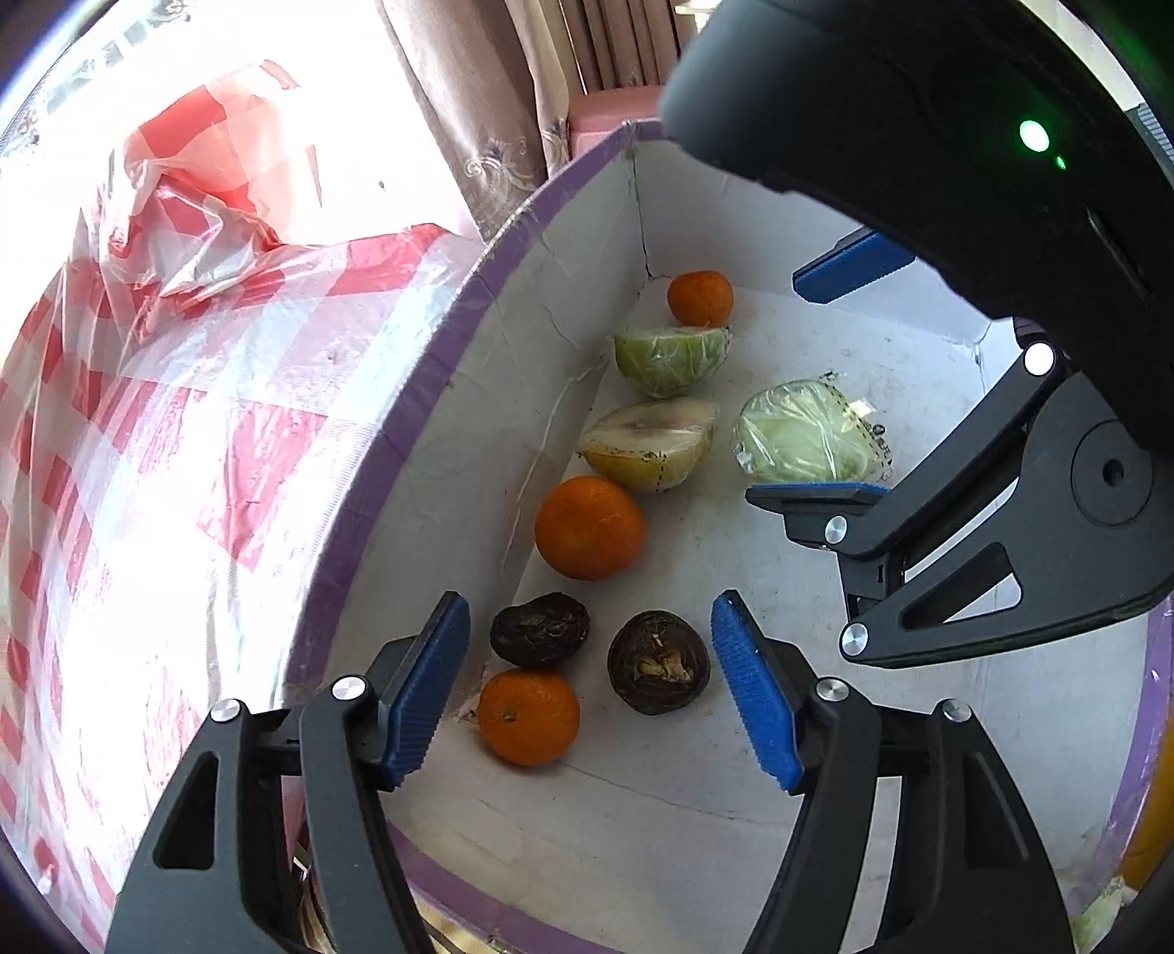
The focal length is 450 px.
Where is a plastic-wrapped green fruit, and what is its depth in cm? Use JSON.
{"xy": [662, 362], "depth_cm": 19.4}
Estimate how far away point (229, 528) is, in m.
0.119
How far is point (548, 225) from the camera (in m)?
0.163
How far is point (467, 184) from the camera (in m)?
0.823
